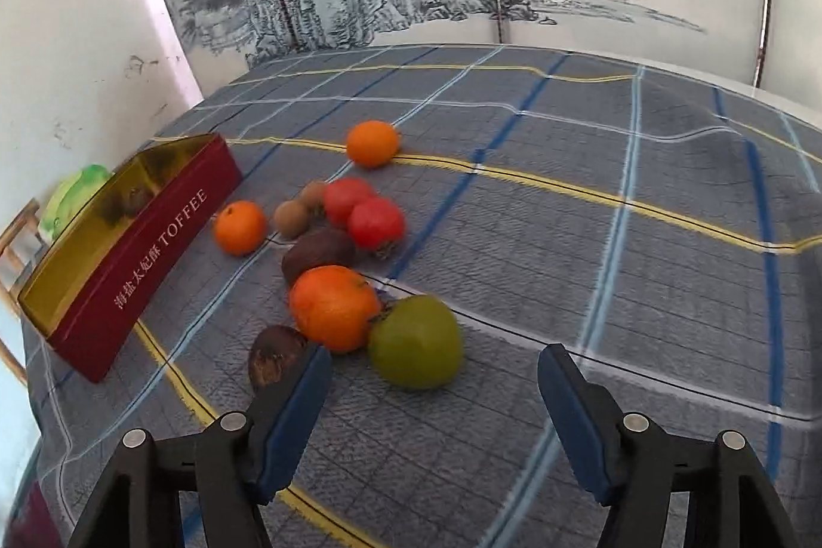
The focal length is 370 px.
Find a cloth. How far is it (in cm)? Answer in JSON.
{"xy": [708, 251], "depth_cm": 16.8}
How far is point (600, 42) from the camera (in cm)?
52.0
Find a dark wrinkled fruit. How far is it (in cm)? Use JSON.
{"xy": [277, 348], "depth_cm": 14.2}
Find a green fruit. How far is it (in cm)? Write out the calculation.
Location: (416, 342)
Edges: (368, 353), (460, 334)
Apparent size = √((460 - 368)² + (353 - 334)²) = 94 px
Physical size ≈ 3.5 cm
Depth = focal length · physical size / apparent size = 370 · 3.5 / 94 = 13.8 cm
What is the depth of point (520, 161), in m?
0.251
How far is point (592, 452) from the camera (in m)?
0.066
